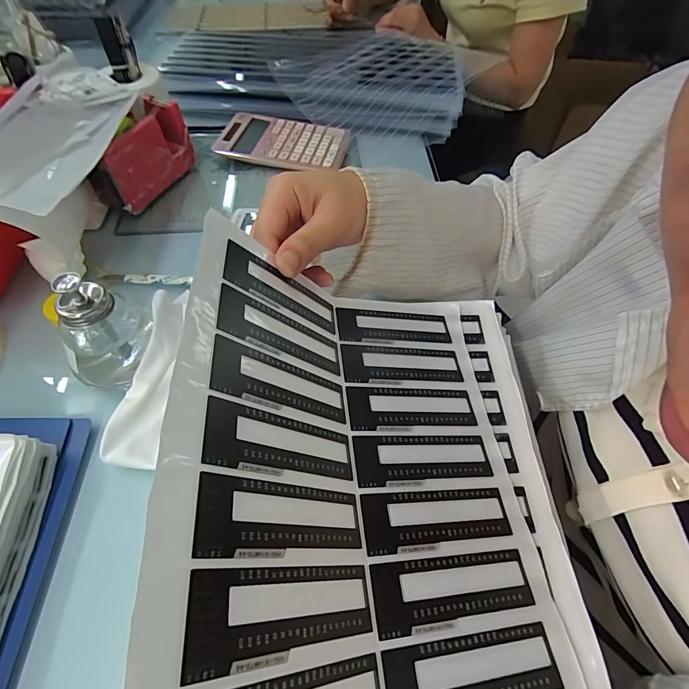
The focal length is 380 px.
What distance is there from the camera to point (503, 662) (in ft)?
0.572

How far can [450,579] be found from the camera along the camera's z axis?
189 millimetres

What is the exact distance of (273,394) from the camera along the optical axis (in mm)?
190

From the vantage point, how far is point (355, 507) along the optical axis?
0.636 feet

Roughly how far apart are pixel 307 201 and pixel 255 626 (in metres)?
0.229

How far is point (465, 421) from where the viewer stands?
0.246m

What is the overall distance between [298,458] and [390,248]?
18.0 cm

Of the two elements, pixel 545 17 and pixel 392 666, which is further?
pixel 545 17

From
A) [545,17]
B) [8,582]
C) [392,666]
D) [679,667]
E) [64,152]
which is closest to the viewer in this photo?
[392,666]

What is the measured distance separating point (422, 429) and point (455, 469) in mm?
30

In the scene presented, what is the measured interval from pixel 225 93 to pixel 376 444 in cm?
59.7

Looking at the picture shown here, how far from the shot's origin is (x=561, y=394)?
30.2cm

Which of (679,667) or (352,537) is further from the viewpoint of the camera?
(679,667)

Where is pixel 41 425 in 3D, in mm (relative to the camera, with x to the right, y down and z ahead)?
(-246, 66, 308)

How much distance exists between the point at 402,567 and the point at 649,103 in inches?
12.44

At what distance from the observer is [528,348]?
0.341 m

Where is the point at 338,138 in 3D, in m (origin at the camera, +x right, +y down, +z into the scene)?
(-0.008, -0.289, 0.530)

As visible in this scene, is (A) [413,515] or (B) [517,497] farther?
(B) [517,497]

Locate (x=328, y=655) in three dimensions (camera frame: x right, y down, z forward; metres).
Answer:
(-0.006, 0.120, 0.146)

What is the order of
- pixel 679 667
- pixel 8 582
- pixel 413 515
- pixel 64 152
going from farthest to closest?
pixel 64 152 > pixel 8 582 > pixel 679 667 > pixel 413 515

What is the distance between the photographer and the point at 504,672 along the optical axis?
0.565ft

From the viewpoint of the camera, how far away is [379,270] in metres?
0.301

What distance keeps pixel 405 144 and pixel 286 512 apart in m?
0.534
